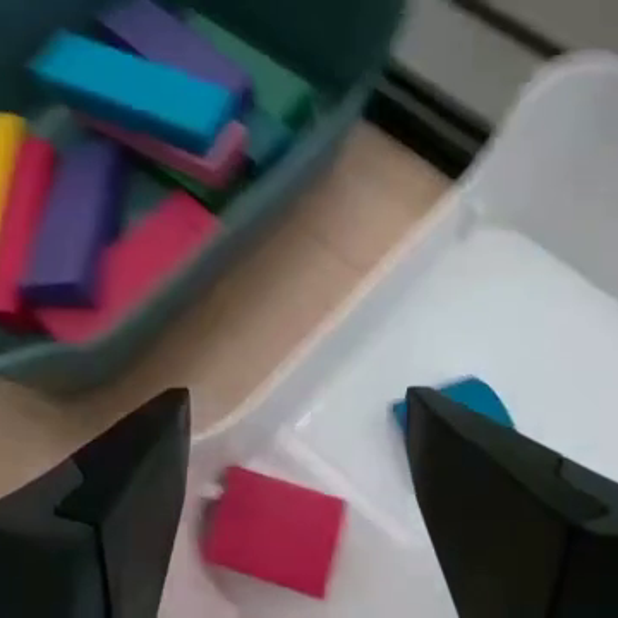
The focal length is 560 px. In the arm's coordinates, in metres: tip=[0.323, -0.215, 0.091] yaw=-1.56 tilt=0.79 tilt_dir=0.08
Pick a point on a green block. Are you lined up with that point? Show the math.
Green block: pixel (282, 91)
Going straight down, the gripper lands at: (292, 475)
Error right in the image ≈ 0.000 m
Error up in the image ≈ 0.157 m
Image right, in the arm's axes = (cos(yaw), sin(yaw)) = (cos(-1.56), sin(-1.56)) = (0.011, -1.000)
Image up, in the arm's axes = (-sin(yaw), cos(yaw)) = (1.000, 0.011)
Move = error right × image right + error up × image up = 0.000 × (0.011, -1.000) + 0.157 × (1.000, 0.011) = (0.157, 0.002) m
New position = tip + move = (0.323, -0.215) + (0.157, 0.002) = (0.480, -0.213) m
Length of the move = √(0.157² + 0.002²) = 0.157 m
Lined up (within 0.02 m)? 0.157 ≥ 0.02, so no
